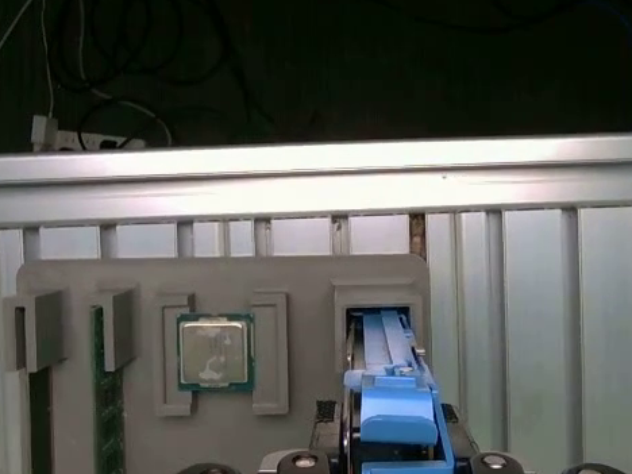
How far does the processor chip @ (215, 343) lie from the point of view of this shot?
The camera is 25.6 centimetres from the processor chip @ (215, 343).
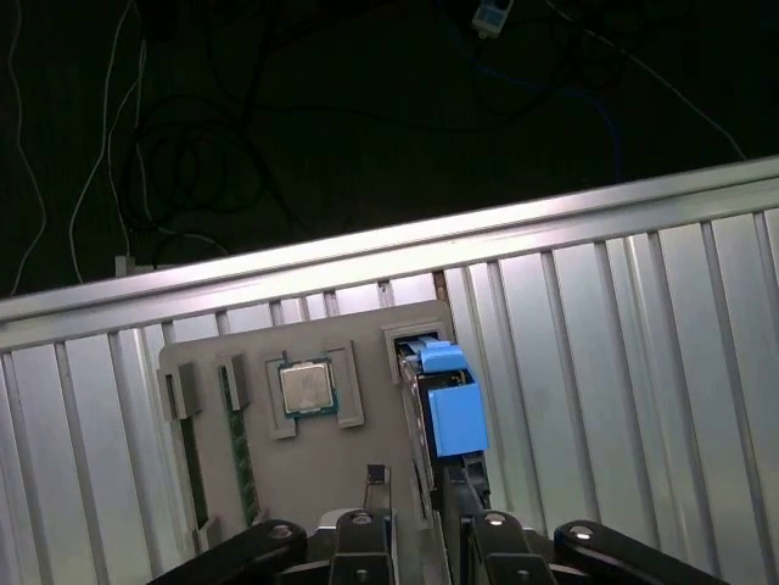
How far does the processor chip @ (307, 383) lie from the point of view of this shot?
The camera is 32.6 centimetres from the processor chip @ (307, 383).
